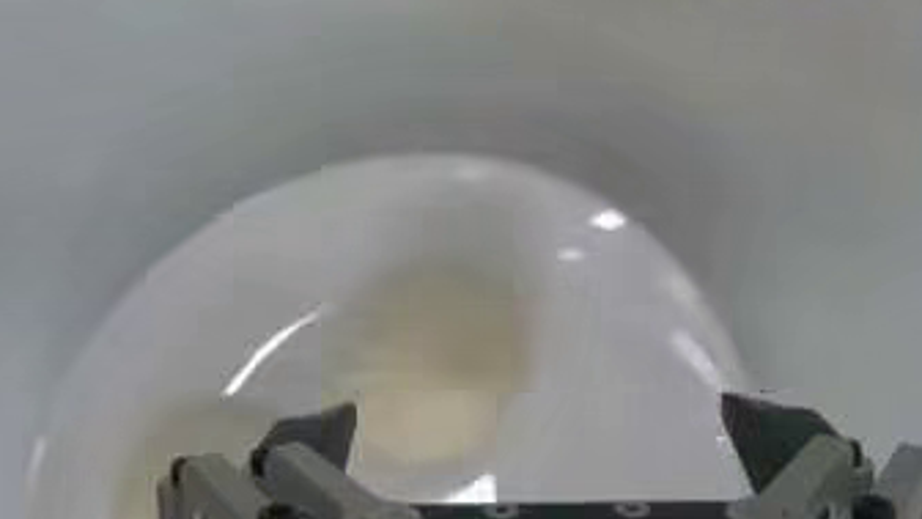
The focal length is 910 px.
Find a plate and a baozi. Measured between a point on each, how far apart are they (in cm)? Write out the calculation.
Plate: at (635, 333), depth ≈ 40.9 cm
Baozi: at (429, 363), depth ≈ 39.2 cm
Gap in the image plane ≈ 9.2 cm
Depth gap = 40.9 - 39.2 = 1.7 cm
Straight-line distance = √(gap in the image plane² + depth gap²) = √(9.2² + 1.7²) = 9.4 cm
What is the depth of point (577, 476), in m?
0.413
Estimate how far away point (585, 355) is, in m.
0.410
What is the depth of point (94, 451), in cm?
33.8
